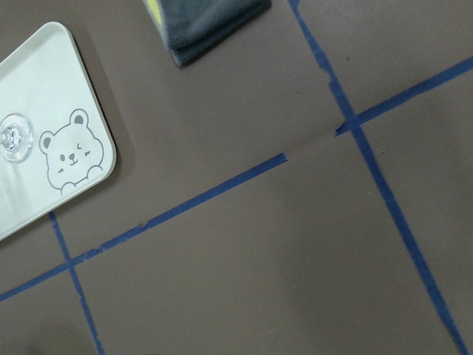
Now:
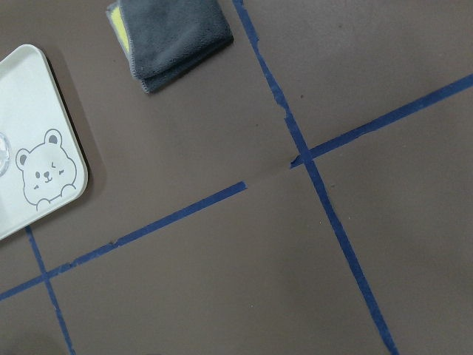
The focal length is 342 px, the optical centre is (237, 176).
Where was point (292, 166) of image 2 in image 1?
[337, 133]
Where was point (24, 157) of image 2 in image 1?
[48, 140]
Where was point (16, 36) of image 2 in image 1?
[40, 13]
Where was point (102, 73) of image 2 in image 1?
[130, 48]
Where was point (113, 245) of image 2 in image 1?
[142, 227]
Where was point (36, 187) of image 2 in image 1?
[61, 170]
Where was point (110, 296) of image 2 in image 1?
[139, 282]
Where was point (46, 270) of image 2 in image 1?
[71, 257]
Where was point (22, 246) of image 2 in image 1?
[45, 233]
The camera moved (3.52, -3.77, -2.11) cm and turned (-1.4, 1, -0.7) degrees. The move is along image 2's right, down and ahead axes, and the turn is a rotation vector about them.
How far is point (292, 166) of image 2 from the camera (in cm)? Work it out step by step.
In image 1: (337, 133)
Lens distortion: small
Corrected for the turn = (337, 133) rotated by (1.4, -1, 0.7) degrees = (331, 126)
Parallax in y = 126 - 166 = -40 px
Pixels from centre = 126 - 176 = -50 px
Depth = (focal length * move down - pixels from centre * move ahead) / parallax = (342 * (-3.77) - (-50) * (-2.11)) / (-40) = (-1289.34 - 105.5) / (-40) = -1394.84 / (-40) = 34.9 cm
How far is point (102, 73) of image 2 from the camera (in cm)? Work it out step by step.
In image 1: (130, 48)
Lens distortion: small
Corrected for the turn = (130, 48) rotated by (1.4, -1, 0.7) degrees = (124, 36)
Parallax in y = 36 - 73 = -37 px
Pixels from centre = 36 - 176 = -140 px
Depth = (focal length * move down - pixels from centre * move ahead) / parallax = (342 * (-3.77) - (-140) * (-2.11)) / (-37) = (-1289.34 - 295.4) / (-37) = -1584.74 / (-37) = 42.8 cm
